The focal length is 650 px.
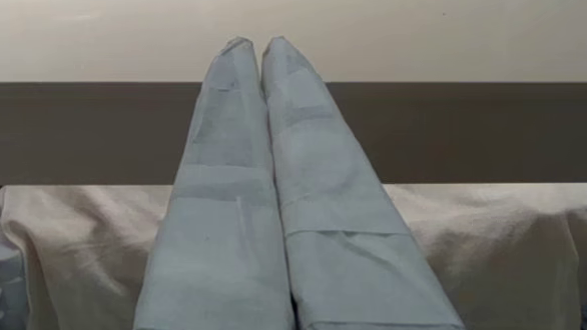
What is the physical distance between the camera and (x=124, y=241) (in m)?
0.738

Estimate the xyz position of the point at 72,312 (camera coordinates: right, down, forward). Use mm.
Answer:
(-254, 169, 740)

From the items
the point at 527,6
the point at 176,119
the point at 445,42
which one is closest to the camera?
the point at 176,119

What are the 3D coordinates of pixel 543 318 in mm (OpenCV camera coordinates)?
(270, 167, 789)

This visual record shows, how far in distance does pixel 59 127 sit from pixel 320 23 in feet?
0.688

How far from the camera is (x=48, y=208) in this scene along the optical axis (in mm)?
746

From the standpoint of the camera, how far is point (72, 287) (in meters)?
0.728

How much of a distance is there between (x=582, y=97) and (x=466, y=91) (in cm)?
8.1

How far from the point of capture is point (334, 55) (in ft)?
1.535

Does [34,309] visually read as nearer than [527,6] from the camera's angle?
No

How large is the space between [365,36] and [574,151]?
0.576 ft

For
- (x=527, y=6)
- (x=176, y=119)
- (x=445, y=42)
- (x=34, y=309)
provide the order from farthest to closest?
(x=34, y=309) > (x=527, y=6) > (x=445, y=42) > (x=176, y=119)

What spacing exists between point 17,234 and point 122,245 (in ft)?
0.387

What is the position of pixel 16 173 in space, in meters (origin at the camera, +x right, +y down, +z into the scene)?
(-0.209, 0.007, 0.472)

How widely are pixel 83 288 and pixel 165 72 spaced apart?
1.276 feet

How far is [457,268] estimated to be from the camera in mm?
773

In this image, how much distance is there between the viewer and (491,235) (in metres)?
0.768

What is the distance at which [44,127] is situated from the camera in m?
0.441

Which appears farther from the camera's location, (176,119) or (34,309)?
(34,309)

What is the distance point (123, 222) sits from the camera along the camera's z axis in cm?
74.3

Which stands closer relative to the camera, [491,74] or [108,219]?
[491,74]

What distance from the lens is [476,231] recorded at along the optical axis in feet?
2.530

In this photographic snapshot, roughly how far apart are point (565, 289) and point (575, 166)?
11.87 inches
